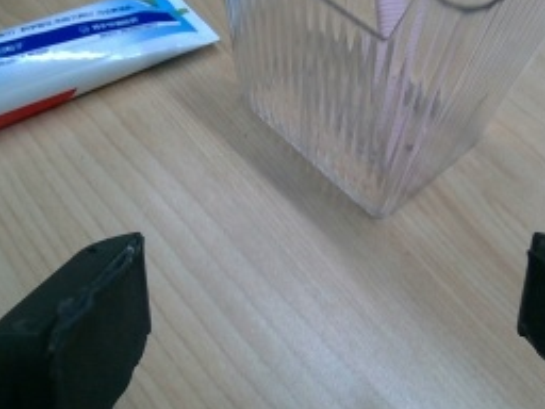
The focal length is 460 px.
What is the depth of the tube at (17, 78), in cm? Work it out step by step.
Physical size ≈ 3.7 cm
Edge pixels: (0, 33), (31, 113)
Size in pixels = √((31 - 0)² + (113 - 33)²) = 86 px
Distance from the camera = focal length · physical size / size in pixels = 460 · 3.7 / 86 = 19.8 cm
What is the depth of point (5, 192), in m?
0.203
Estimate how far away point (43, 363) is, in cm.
5.9
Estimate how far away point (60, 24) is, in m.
0.222
